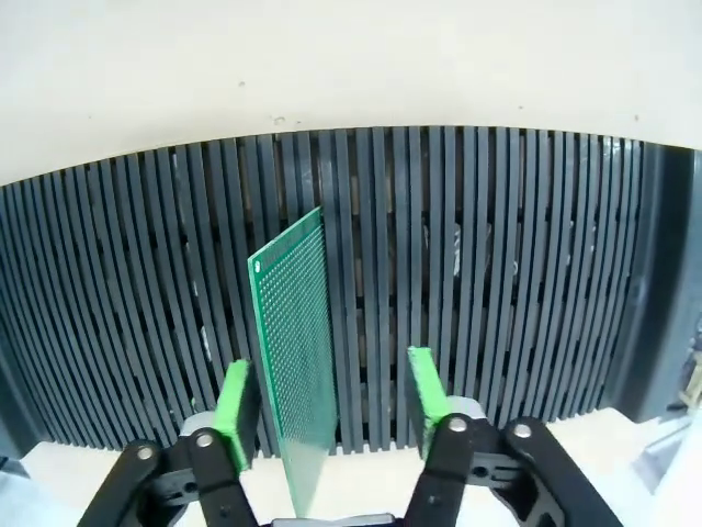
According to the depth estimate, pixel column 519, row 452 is 85 mm from the camera.
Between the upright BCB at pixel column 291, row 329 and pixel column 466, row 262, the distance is 94 mm.
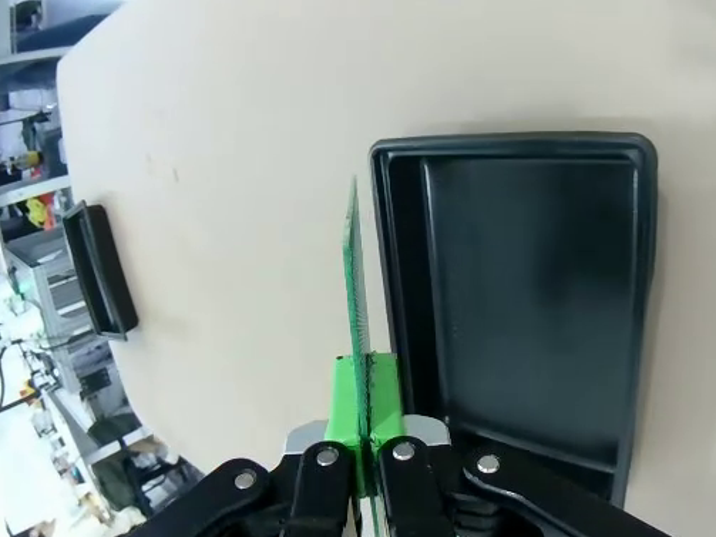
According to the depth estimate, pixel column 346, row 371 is 137 mm from the camera.
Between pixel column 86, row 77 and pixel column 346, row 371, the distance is 615 mm.
